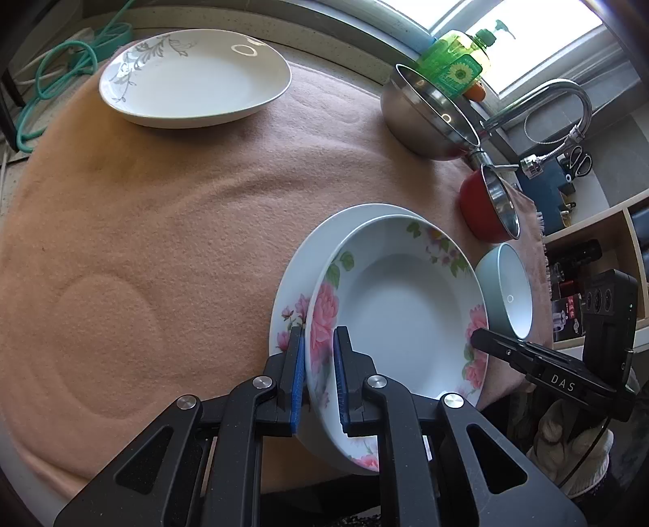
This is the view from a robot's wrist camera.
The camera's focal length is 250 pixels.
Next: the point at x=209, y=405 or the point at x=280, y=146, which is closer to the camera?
The point at x=209, y=405 is nearer.
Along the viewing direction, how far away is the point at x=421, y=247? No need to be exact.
The camera is 0.18 m from the point at x=421, y=247.
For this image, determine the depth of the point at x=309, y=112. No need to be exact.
0.21 m, roughly.
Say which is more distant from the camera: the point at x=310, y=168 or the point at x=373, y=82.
The point at x=373, y=82.
